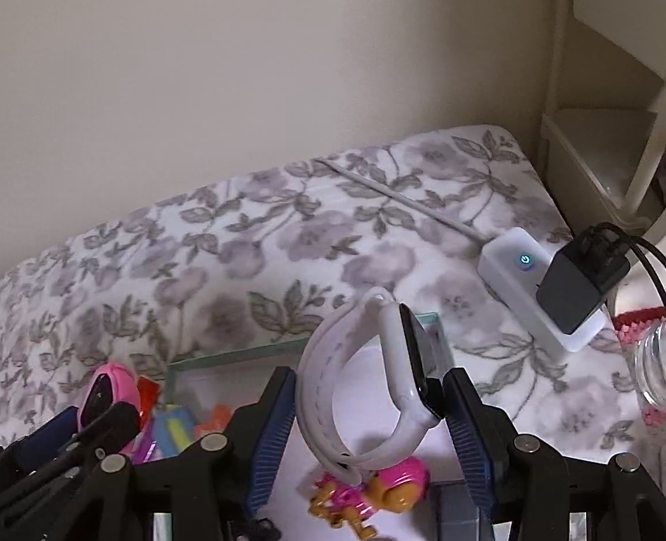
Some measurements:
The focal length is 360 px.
1. Distance from the surface at (136, 355) to the black screen at (414, 342)? No need to be exact.
33 cm
2. Distance from the surface at (439, 128) to the surface at (635, 156)? No need to be exact.
28 cm
3. Distance from the surface at (226, 112) to the surface at (505, 334)? No need to be exact.
39 cm
4. Distance from the surface at (127, 97) to the surface at (146, 519)? No need to be exact.
46 cm
5. Give me the depth of the black screen at (414, 342). No need to be exact.
11 cm
6. how far away is the surface at (127, 97) from the camera in this shot
No need to be exact.
36 cm
7. does the surface at (226, 112) exceed 20 cm in distance from the camera
Yes
8. Range to the surface at (635, 156)? No need to be exact.
32 cm
